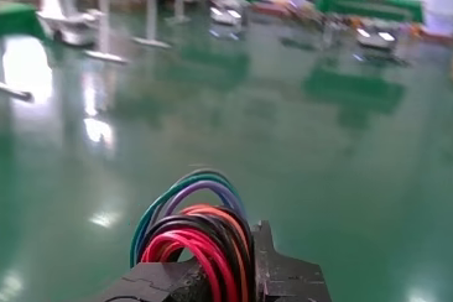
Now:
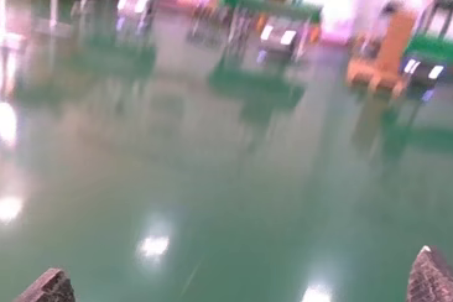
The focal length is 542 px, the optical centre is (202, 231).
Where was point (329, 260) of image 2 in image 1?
[433, 271]
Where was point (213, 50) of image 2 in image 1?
[308, 54]
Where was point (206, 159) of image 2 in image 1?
[302, 166]
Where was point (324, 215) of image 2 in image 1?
[430, 223]
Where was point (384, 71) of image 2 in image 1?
out of view
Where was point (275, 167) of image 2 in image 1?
[375, 173]
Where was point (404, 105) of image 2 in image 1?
out of view
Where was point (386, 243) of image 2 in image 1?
out of view
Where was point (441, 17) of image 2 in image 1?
out of view
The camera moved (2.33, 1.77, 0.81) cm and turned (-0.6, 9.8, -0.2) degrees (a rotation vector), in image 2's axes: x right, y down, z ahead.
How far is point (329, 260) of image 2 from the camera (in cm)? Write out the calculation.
Same point in image 1: (433, 271)
Lens distortion: small
With the camera's turn undone = (433, 271) rotated by (0.6, -9.8, 0.2) degrees = (330, 264)
Shift in y = 264 - 260 = 4 px, too small to triangulate
Estimated depth ≈ 247.3 cm
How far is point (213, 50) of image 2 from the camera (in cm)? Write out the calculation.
Same point in image 1: (308, 54)
Lens distortion: small
With the camera's turn undone = (308, 54) rotated by (0.6, -9.8, 0.2) degrees = (215, 51)
Shift in x = 215 - 213 = 2 px, too small to triangulate
Estimated depth ≈ 601.0 cm
